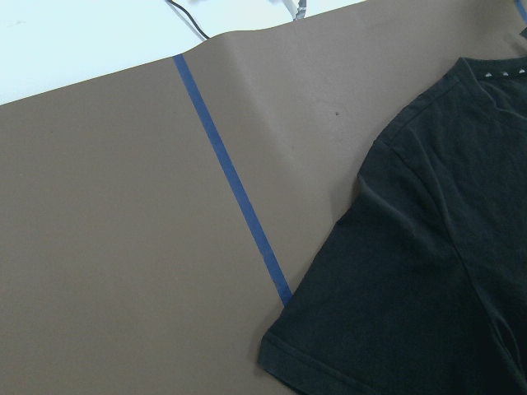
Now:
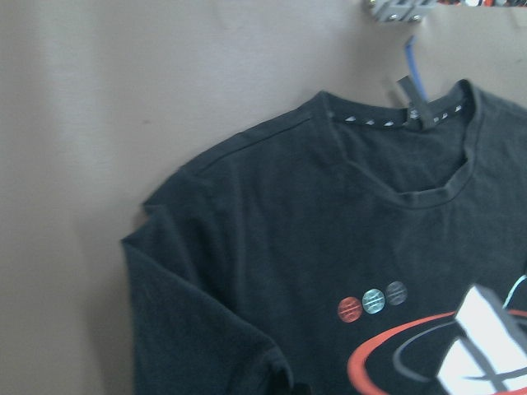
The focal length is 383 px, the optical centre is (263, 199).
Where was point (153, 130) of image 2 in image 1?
[345, 119]
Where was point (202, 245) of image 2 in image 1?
[409, 195]
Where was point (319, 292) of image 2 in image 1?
[509, 216]
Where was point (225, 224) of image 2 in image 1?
[421, 177]
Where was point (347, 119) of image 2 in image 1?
[485, 76]
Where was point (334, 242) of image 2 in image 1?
[508, 175]
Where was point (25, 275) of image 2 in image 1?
[299, 236]
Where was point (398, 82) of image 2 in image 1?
[520, 34]
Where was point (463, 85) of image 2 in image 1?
out of view
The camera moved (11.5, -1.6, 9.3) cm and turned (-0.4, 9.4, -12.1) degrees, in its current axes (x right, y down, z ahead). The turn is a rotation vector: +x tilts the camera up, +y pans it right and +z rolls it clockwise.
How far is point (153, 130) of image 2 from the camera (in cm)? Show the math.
Match in image 1: (345, 119)
Lens distortion: small
With the camera's turn undone = (345, 119) rotated by (0.4, -9.4, 12.1) degrees = (296, 130)
Disparity in x = 296 − 153 = 143 px
Pixels from centre = 296 − 263 = 33 px
Depth = (focal length × move right − pixels from centre × move ahead) ÷ disparity = (383 × 11.5 − 33 × 9.3) ÷ 143 = (4404.5 − 306.9) ÷ 143 = 4097.6 ÷ 143 = 28.7 cm
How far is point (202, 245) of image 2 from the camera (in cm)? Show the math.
Match in image 1: (409, 195)
Lens distortion: small
With the camera's turn undone = (409, 195) rotated by (0.4, -9.4, 12.1) degrees = (339, 215)
Disparity in x = 339 − 202 = 137 px
Pixels from centre = 339 − 263 = 76 px
Depth = (focal length × move right − pixels from centre × move ahead) ÷ disparity = (383 × 11.5 − 76 × 9.3) ÷ 137 = (4404.5 − 706.8) ÷ 137 = 3697.7 ÷ 137 = 27.0 cm
